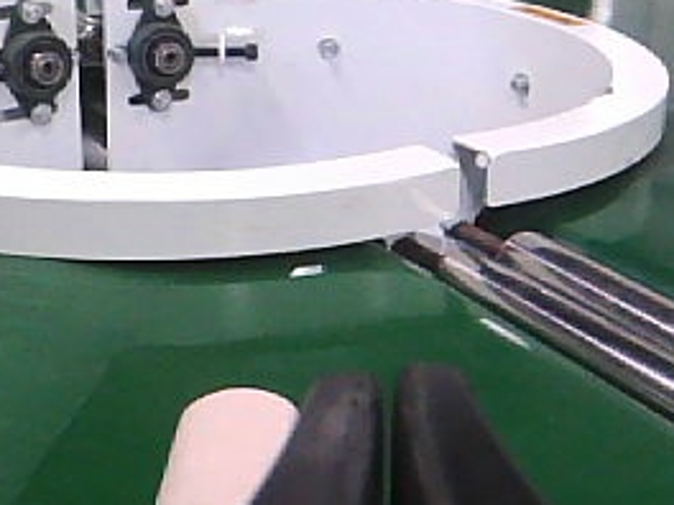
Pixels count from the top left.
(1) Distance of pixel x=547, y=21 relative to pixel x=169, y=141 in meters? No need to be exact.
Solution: 0.37 metres
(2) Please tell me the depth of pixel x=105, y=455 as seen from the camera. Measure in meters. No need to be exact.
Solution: 0.48 metres
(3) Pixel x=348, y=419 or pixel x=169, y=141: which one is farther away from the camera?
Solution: pixel x=169, y=141
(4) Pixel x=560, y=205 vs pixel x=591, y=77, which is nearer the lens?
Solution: pixel x=560, y=205
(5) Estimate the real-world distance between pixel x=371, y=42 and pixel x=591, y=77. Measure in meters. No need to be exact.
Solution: 0.27 metres
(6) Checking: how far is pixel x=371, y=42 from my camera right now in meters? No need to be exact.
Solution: 1.13 metres
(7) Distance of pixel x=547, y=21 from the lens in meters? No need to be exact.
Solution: 1.02 metres
